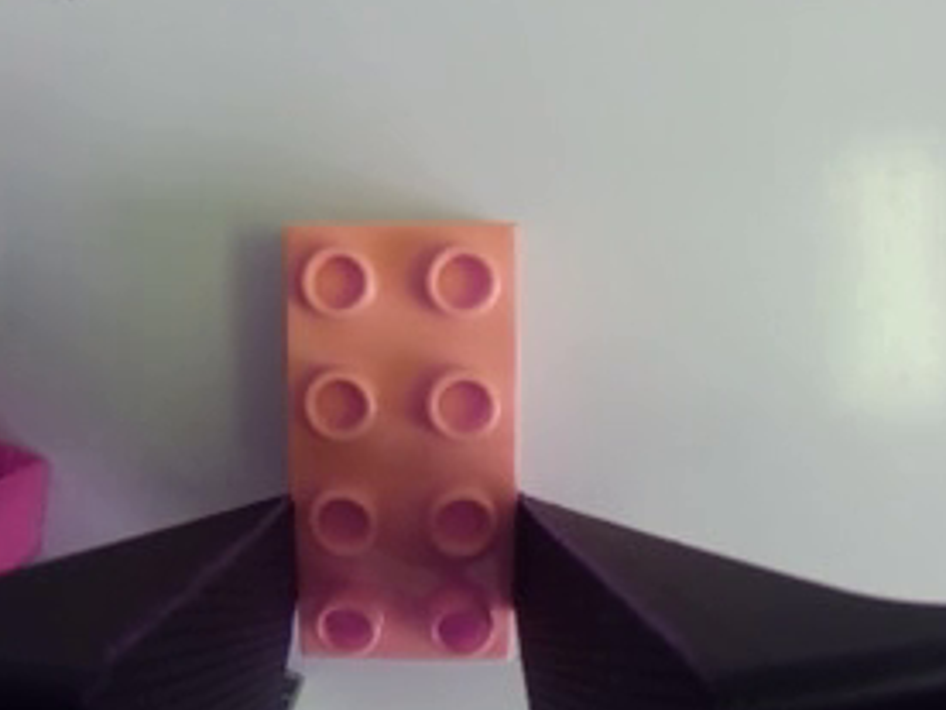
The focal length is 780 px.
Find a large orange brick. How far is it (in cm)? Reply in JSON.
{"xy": [402, 403], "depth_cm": 10.7}
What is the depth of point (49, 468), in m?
0.13
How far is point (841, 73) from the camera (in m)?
0.11
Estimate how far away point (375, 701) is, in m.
0.13
